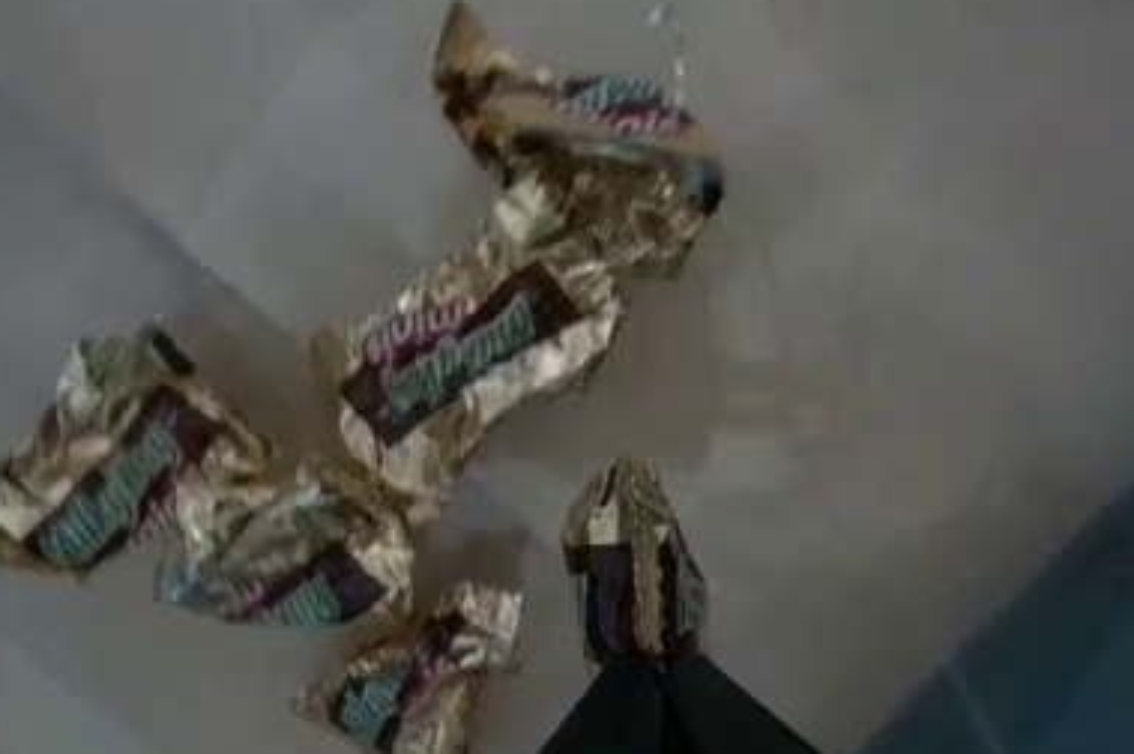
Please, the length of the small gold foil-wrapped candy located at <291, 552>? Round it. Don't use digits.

Four centimetres

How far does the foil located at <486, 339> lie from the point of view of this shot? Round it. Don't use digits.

Fifteen centimetres

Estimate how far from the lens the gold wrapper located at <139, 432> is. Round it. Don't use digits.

Sixteen centimetres

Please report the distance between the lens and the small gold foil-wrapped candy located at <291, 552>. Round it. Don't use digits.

Sixteen centimetres

